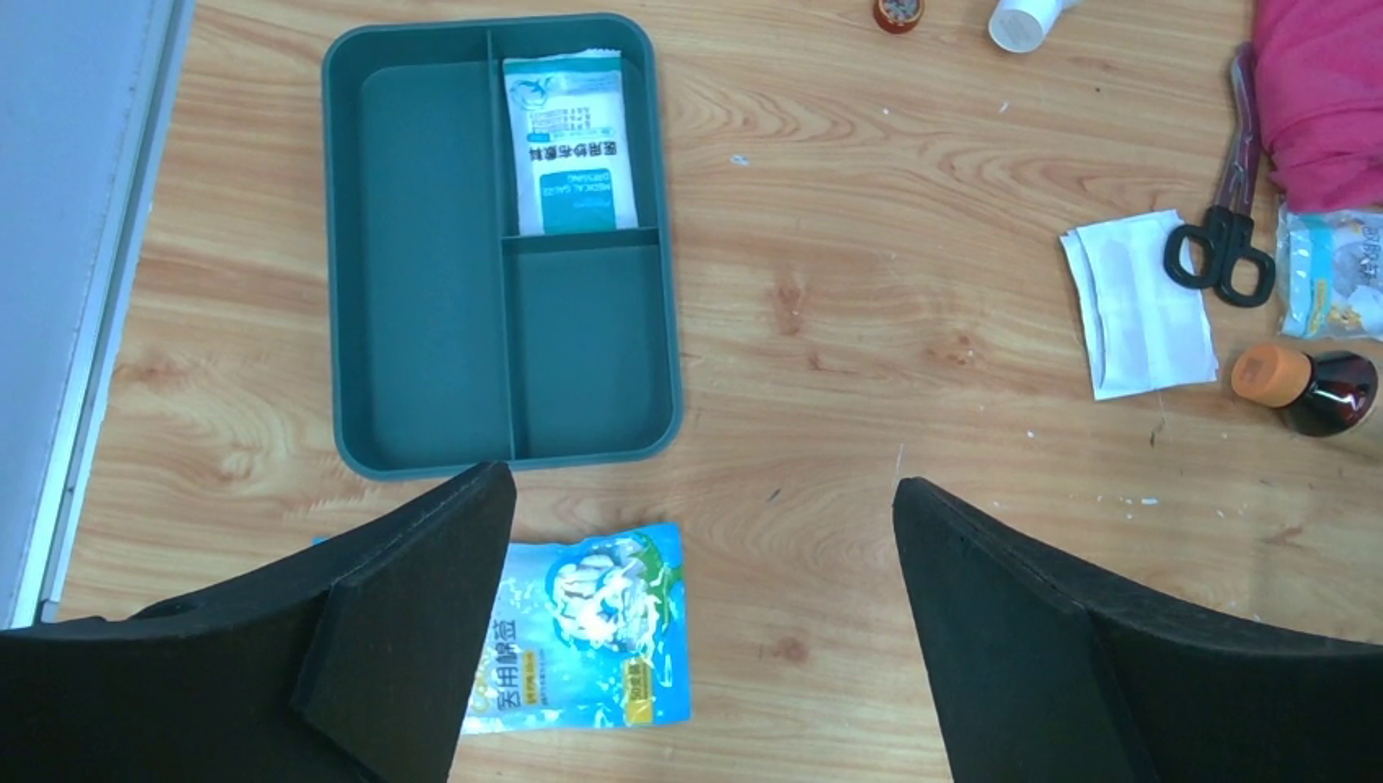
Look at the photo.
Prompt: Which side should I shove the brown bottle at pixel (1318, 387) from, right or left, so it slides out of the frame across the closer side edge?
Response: Left.

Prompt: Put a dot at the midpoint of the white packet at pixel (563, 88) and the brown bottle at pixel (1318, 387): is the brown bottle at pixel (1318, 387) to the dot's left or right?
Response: Right.

